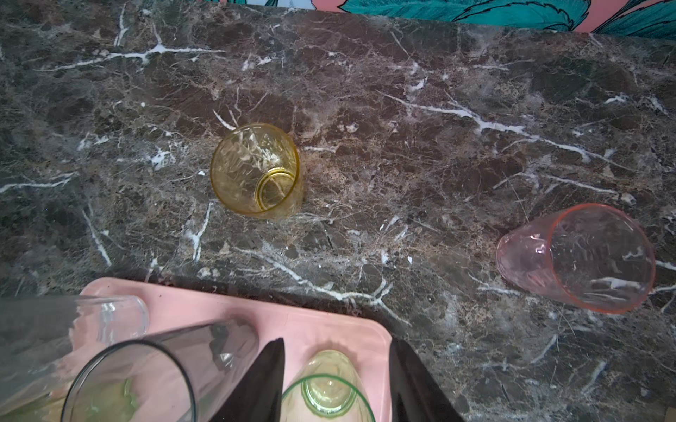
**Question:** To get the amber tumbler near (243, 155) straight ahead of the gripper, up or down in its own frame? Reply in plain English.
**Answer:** In the tool frame, the vertical direction toward the amber tumbler near (243, 155) is up.

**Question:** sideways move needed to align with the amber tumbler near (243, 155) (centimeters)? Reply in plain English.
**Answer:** For the fingers to line up with the amber tumbler near (243, 155), the hand should shift 9.4 cm to the left.

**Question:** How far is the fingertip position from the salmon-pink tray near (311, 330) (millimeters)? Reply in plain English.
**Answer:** From the fingertips, the distance to the salmon-pink tray near (311, 330) comes to 198 mm.

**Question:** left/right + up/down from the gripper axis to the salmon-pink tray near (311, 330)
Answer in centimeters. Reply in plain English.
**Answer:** In the tool frame, pointing the fingers straight at the salmon-pink tray near (311, 330) calls for a shift of 2.5 cm to the left and 14.6 cm down.

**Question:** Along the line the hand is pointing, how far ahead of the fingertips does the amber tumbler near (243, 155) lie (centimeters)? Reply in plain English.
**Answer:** Only counting the approach direction, the amber tumbler near (243, 155) is forward of the fingertip plane by 19.3 cm.

